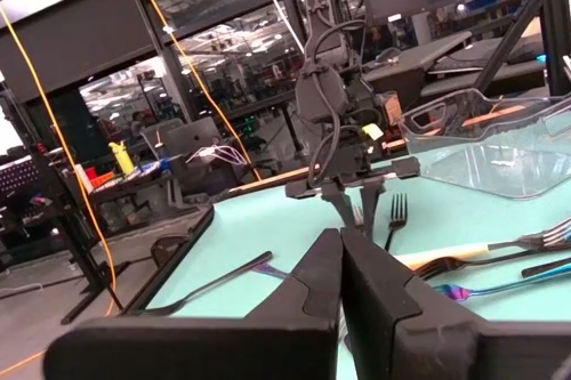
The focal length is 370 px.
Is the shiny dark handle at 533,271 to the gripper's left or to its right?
Right.
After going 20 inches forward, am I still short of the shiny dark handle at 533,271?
No
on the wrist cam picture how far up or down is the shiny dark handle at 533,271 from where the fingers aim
Should be 5.4 inches down.
